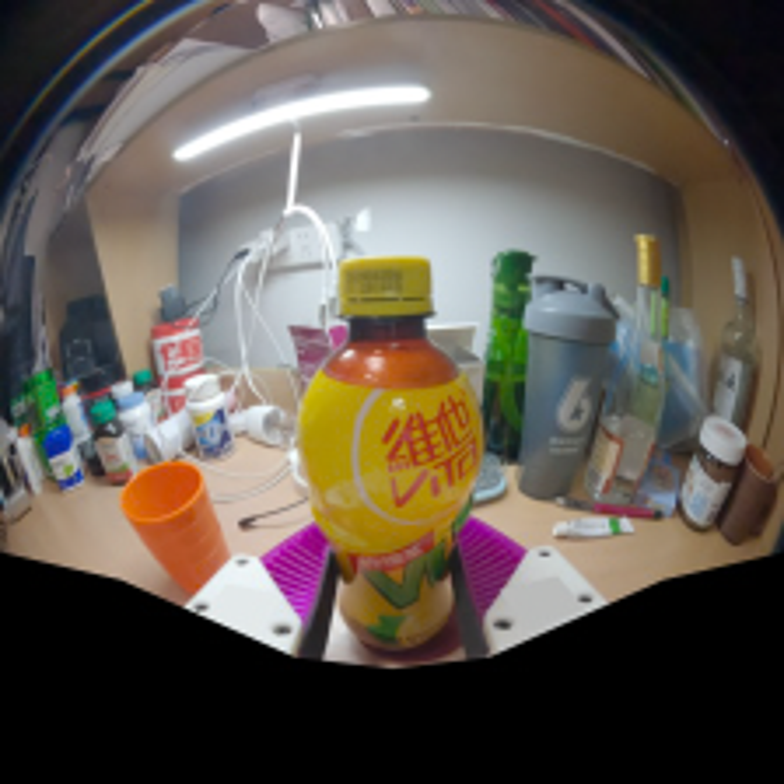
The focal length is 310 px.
**If sunlight bounced off a mirror at the yellow cap seen at (376, 285) and landed on the orange cup seen at (187, 544), which way in the frame would the reflected light travel, left or right?**
Left

**Relative to the orange cup seen at (187, 544), is steering to the right a move toward or away from it?**
Away from

**Would the lens need a shorter focus distance for the yellow cap seen at (376, 285) than for the orange cup seen at (187, 544)?**
Yes

